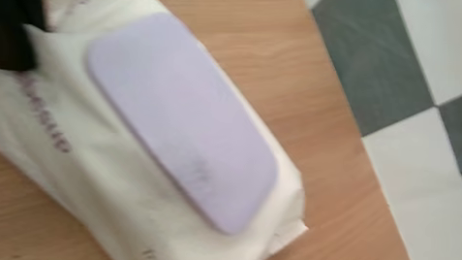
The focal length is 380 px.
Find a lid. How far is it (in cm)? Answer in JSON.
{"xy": [182, 116], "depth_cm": 19.4}
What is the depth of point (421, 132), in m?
0.368
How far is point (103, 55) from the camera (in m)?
0.168
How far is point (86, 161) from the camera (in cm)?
17.0
